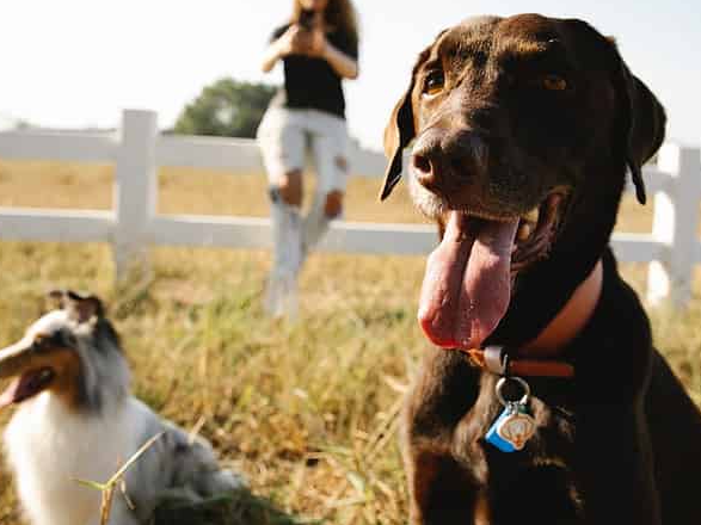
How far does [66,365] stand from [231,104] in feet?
122

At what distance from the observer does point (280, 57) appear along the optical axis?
4.15 metres

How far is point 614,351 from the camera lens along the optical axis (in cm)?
139

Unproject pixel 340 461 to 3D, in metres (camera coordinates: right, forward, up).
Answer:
(-0.03, 2.47, -0.66)

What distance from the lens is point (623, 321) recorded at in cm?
144

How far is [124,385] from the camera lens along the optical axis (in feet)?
7.67

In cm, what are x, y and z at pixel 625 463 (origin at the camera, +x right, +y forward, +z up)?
(49, 131, -36)

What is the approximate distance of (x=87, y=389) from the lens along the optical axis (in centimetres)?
224

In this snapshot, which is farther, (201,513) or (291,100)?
(291,100)

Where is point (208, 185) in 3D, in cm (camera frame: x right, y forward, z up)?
(-265, 1386, 146)

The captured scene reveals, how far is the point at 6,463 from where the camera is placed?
2.45 meters

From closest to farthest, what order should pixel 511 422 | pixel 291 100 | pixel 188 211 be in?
pixel 511 422 < pixel 291 100 < pixel 188 211

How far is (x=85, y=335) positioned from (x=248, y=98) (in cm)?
3622

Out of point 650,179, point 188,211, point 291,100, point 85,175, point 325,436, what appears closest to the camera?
point 325,436

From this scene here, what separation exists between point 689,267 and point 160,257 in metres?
3.92

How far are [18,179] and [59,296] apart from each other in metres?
13.0

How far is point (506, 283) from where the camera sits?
131 centimetres

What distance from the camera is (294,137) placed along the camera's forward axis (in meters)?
4.21

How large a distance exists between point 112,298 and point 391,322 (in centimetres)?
155

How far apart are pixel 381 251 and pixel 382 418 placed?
2.45 meters

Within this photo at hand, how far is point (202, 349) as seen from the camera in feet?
9.99

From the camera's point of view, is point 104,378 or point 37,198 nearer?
point 104,378

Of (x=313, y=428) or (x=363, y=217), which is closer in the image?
(x=313, y=428)
